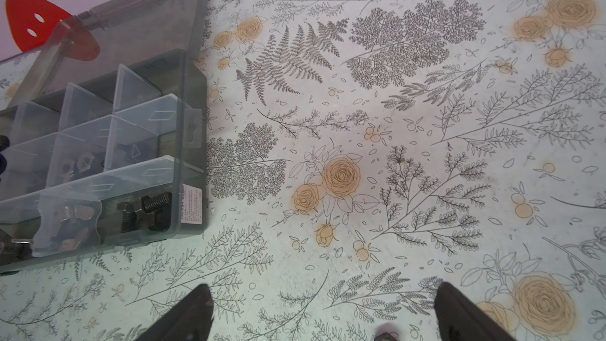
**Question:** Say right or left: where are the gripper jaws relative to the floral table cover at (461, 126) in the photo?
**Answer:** left

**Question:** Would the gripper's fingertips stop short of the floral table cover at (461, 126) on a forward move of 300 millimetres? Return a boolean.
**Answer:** false

